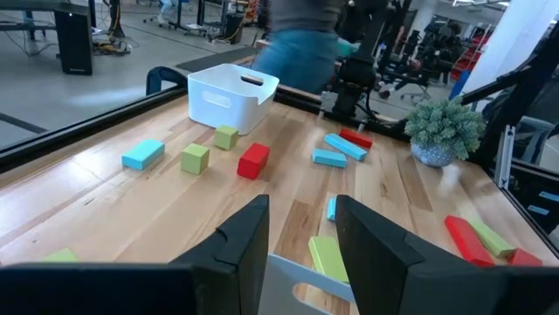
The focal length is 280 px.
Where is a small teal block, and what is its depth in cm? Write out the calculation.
Position in the image: (141, 157)
Edge pixels: (128, 165), (161, 142)
Size in pixels = √((161 - 128)² + (165 - 142)²) = 40 px
Actual size ≈ 5.7 cm
Depth = focal length × actual size / size in pixels = 280 × 5.7 / 40 = 39.9 cm
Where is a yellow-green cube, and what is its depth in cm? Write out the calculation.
Position in the image: (195, 157)
Edge pixels: (191, 172), (198, 144)
Size in pixels = √((198 - 191)² + (172 - 144)²) = 29 px
Actual size ≈ 3.9 cm
Depth = focal length × actual size / size in pixels = 280 × 3.9 / 29 = 37.7 cm
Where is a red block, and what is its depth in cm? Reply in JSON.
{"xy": [474, 253], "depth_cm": 35.4}
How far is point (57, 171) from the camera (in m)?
0.331
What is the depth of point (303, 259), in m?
0.303
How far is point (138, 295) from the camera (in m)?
0.035
